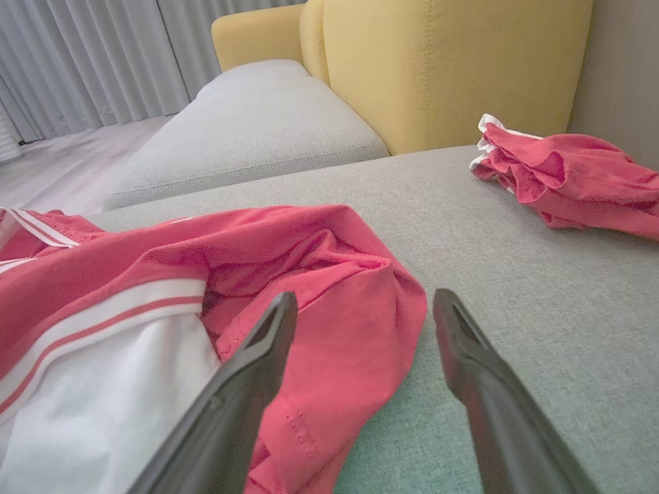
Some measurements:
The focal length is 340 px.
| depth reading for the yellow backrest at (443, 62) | 0.5 m |
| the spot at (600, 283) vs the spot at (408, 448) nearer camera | the spot at (408, 448) |
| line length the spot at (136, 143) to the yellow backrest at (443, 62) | 2.7 m |
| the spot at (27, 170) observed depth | 2.5 m |
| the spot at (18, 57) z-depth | 3.2 m |
